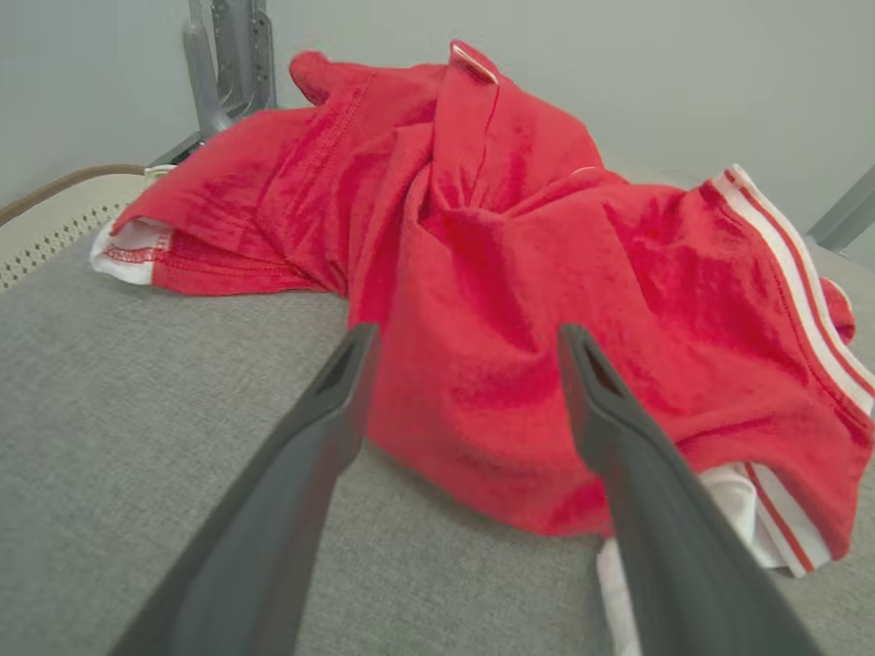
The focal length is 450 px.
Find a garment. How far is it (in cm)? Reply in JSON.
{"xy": [420, 197], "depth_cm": 18.5}
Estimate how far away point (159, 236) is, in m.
0.20
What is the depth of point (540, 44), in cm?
61.3
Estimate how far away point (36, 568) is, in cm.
13.0
